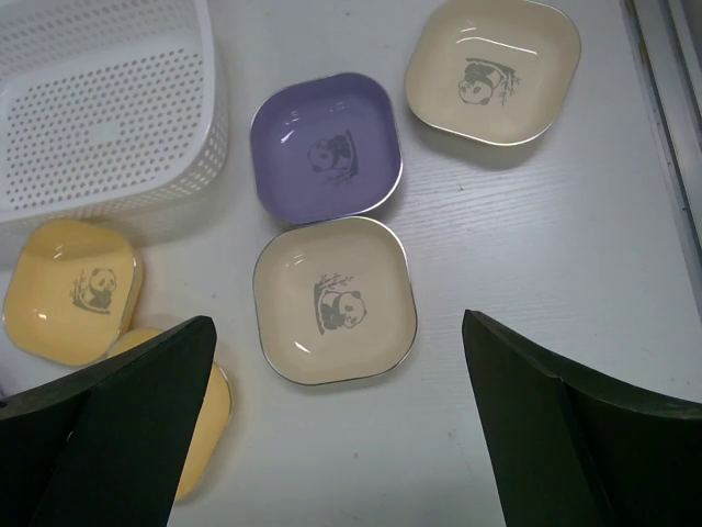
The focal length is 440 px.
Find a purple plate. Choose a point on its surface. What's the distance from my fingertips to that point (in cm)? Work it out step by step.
Where the fingertips would meet: at (337, 322), depth ≈ 14.9 cm
Purple plate: at (325, 145), depth ≈ 44.6 cm
Forward = object depth − fingertip depth = 44.6 − 14.9 = 29.7 cm
Right of the fingertips ≈ -2.3 cm
Down from the fingertips ≈ -14.4 cm
Total distance = √(forward² + right² + down²) = √(29.7² + (-2.3)² + (-14.4)²) = 33.1 cm
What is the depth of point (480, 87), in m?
0.425
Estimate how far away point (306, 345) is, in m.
0.416
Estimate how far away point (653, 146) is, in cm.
38.9
